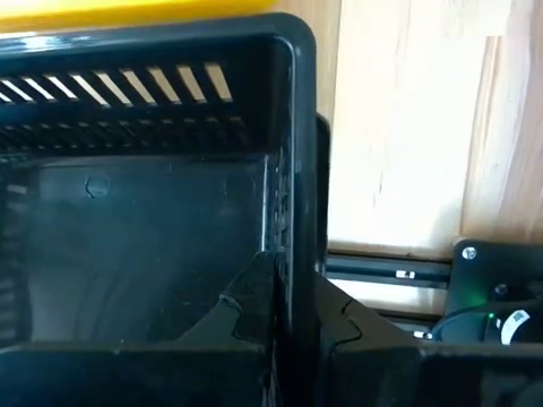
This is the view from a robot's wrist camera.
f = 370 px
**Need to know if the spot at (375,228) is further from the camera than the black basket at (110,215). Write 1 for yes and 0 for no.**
1

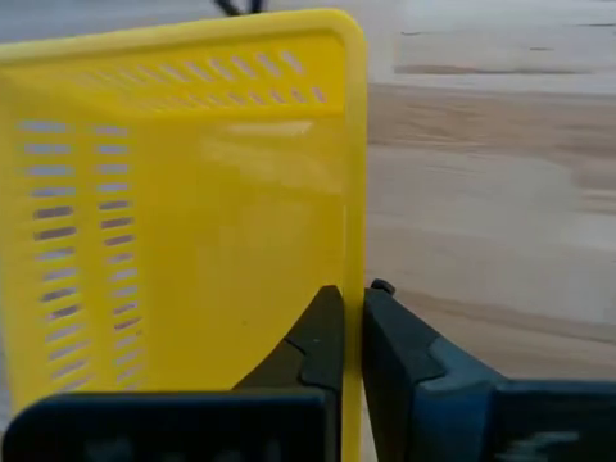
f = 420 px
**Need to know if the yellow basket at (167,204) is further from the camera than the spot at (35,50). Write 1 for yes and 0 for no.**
1

